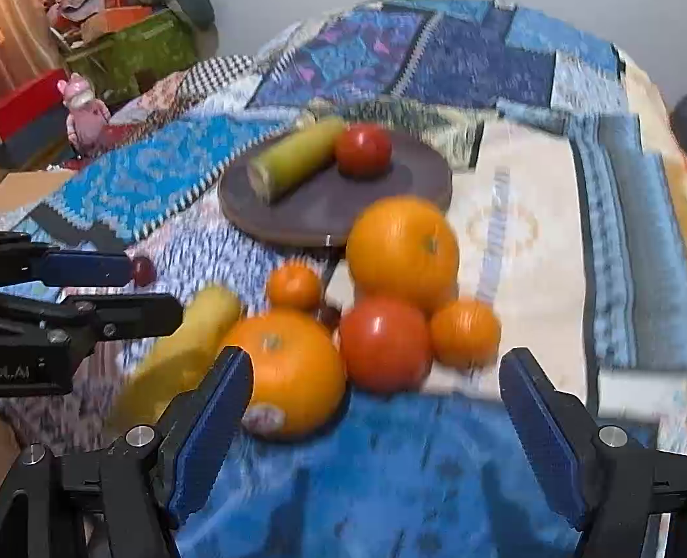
Q: Say which is nearer to the lens: point (55, 199) or point (312, 494).
A: Point (312, 494)
Q: I want the depth gap: how far behind point (604, 278) is point (399, 87)? Don't use digits.
A: Twenty-nine centimetres
Q: Which of the two, point (517, 485) or point (143, 79), is further from the camera?
A: Point (143, 79)
Q: I want to know how far point (223, 504) is from the camera. Don't use digits.
A: Sixteen centimetres
Q: Let me check the distance from point (223, 504) to point (517, 485). Don't use digits.
A: Thirteen centimetres
